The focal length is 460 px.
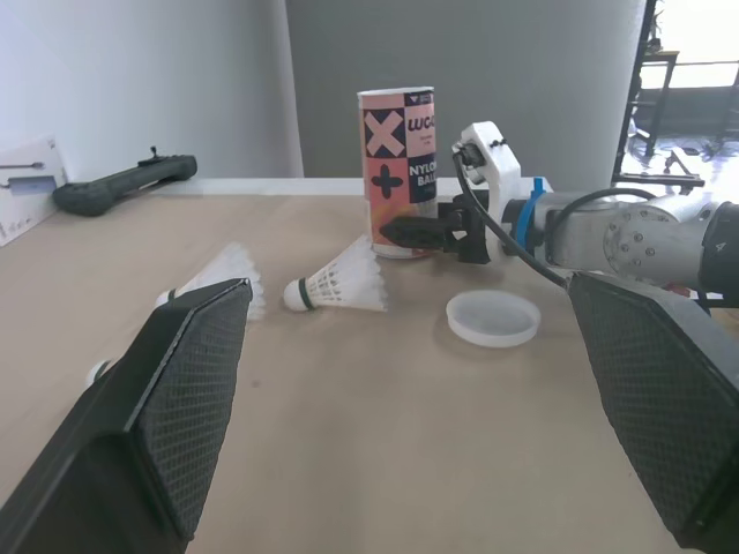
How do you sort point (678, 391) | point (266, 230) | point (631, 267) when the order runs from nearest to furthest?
point (678, 391), point (631, 267), point (266, 230)

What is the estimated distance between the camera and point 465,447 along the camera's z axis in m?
0.247

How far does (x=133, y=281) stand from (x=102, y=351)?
12.2cm

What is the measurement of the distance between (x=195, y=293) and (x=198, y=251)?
1.493ft

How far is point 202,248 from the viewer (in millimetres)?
517

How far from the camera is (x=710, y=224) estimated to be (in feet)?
0.961

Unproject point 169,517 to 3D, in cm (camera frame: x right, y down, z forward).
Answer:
(-2.8, 3.4, 6.2)

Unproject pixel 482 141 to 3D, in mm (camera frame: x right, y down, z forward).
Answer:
(97, -113, 384)

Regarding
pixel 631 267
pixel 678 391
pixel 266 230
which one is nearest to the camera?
pixel 678 391

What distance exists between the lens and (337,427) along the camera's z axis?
262 mm

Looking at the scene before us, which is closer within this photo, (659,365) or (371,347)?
(659,365)

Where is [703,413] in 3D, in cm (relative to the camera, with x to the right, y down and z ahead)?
(4.6, 1.9, 6.0)

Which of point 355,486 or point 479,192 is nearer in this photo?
point 355,486

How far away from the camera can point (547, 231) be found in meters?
0.364

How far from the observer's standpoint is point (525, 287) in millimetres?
393

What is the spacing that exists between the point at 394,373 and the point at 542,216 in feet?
0.587

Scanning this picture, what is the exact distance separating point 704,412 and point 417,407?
225 millimetres

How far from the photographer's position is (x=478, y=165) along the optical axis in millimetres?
390

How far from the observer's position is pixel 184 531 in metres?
0.065

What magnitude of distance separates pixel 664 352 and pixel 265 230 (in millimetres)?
522

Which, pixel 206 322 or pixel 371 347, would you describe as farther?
pixel 371 347

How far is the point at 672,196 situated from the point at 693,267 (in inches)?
2.21

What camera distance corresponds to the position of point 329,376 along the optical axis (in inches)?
11.96
